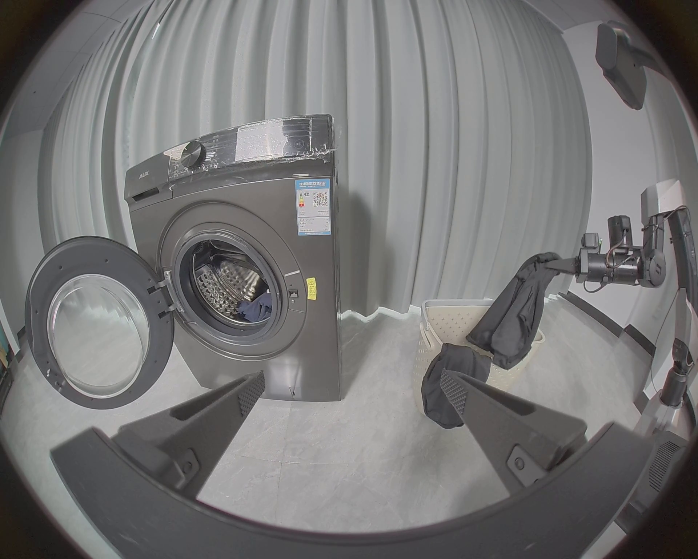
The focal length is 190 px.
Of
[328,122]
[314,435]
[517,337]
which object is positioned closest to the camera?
[328,122]

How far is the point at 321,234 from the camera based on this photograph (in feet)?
1.23

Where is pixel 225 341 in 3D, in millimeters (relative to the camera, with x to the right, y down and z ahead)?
(-373, 188, 488)

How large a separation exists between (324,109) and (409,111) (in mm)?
413

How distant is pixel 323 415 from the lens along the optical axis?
573mm

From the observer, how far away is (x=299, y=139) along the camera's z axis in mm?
293

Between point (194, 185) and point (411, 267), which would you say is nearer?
point (194, 185)

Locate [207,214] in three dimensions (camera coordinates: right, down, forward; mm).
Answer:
(-320, -146, 352)

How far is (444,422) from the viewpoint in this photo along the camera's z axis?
1.243 ft

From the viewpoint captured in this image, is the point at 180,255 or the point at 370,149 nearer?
the point at 180,255

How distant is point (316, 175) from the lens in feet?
1.07

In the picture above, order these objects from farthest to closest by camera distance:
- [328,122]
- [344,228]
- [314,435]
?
1. [344,228]
2. [314,435]
3. [328,122]

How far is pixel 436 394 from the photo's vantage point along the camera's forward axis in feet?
1.30

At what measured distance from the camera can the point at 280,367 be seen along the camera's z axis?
0.53 m

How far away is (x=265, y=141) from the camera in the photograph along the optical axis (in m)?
0.29

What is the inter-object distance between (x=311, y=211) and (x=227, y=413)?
0.35 metres

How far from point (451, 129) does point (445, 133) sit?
0.04 metres

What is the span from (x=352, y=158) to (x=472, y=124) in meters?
0.70

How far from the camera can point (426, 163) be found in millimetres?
824

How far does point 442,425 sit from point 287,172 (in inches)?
27.33

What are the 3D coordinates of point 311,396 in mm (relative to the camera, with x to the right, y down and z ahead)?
(-135, 419, 594)

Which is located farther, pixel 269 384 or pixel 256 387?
pixel 269 384

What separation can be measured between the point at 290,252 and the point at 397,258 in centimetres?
76.2
